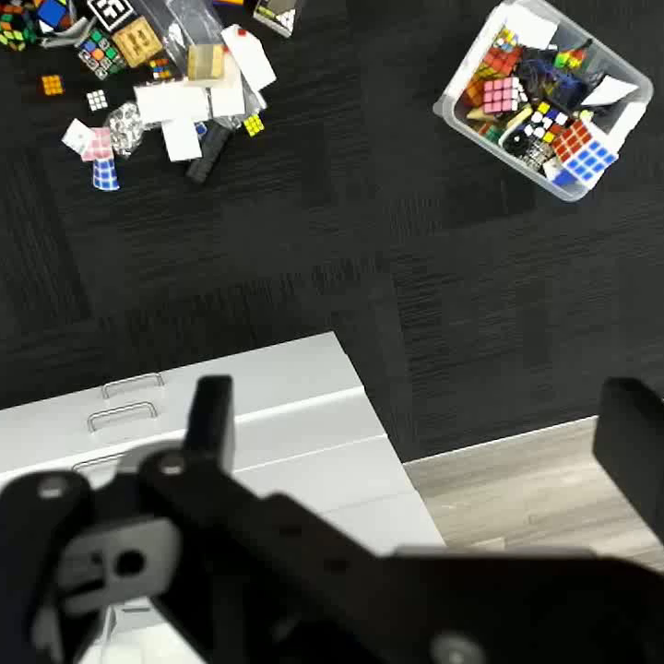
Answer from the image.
Operator: Give me the width of the cube @ column 587, row 158, please. I need it in m. A rough figure will do.
Robot: 0.1 meters
Operator: Work out how far the cube @ column 587, row 158 is from the camera's viewpoint. I need it in m. A rough figure will do.
Robot: 1.3 meters
